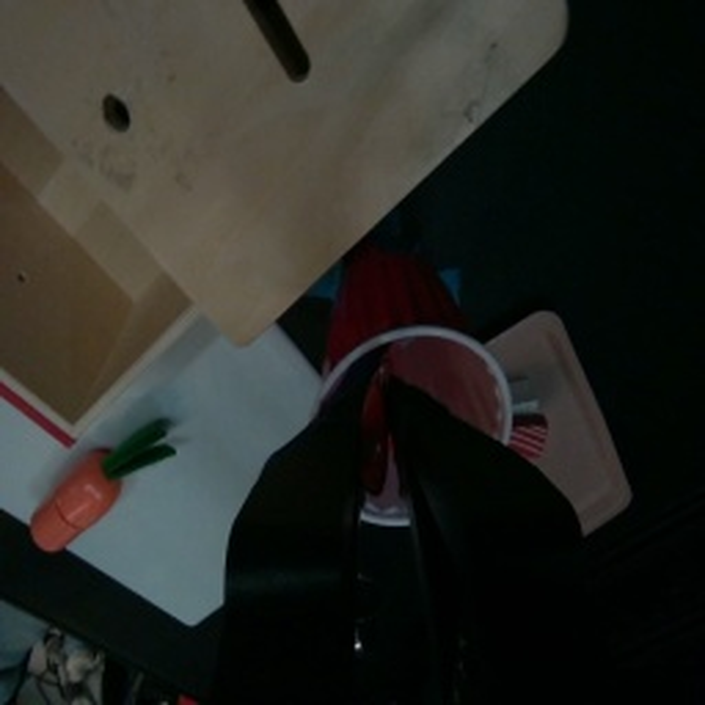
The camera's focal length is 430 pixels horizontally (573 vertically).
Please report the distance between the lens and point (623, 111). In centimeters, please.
About 26.9 cm from the camera.
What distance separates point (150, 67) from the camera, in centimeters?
Approximately 13.6 cm.
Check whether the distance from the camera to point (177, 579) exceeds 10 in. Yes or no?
yes
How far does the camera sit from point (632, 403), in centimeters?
Roughly 36.5 cm from the viewpoint.
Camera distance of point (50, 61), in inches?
Point (50, 61) sits about 5.3 in away.
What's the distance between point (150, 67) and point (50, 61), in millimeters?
The distance is about 30 mm.
